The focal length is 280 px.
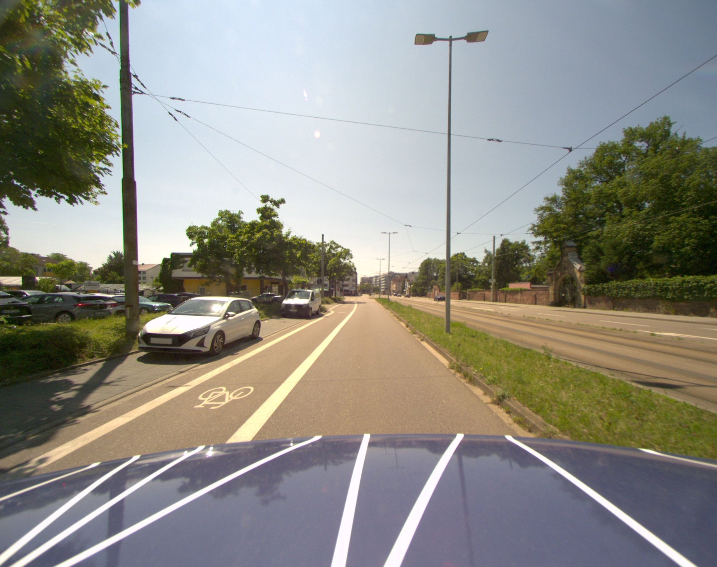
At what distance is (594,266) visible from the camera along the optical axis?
23685 mm

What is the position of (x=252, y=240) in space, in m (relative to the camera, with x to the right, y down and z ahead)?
(-7.62, -3.07, 20.38)

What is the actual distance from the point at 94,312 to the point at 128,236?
27.6 feet

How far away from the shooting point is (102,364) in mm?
6235

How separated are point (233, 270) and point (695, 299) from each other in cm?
3441

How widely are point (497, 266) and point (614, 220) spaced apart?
28.3 metres

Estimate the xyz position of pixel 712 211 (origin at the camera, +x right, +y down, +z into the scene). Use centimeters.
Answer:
(2389, -483, 1809)

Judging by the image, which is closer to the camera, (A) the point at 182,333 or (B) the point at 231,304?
(A) the point at 182,333

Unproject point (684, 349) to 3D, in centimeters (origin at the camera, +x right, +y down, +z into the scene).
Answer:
(977, 197, 786)

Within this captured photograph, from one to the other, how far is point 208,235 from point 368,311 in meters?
16.4

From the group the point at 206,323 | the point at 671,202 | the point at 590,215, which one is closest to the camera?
the point at 206,323

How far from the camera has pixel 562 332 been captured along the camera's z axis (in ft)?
37.1

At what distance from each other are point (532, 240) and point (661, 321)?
52.9ft

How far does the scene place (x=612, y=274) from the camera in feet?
74.9

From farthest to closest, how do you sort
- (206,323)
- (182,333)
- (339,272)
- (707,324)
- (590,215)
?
(339,272)
(590,215)
(707,324)
(206,323)
(182,333)

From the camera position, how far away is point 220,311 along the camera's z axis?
31.6ft

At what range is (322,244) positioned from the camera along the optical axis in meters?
51.3

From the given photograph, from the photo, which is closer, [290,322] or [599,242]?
[290,322]

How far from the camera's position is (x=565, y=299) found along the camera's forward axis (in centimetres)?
2986

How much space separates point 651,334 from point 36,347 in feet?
60.8

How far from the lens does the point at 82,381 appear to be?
210 inches

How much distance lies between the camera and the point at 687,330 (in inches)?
462

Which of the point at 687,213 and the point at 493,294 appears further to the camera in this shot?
the point at 493,294
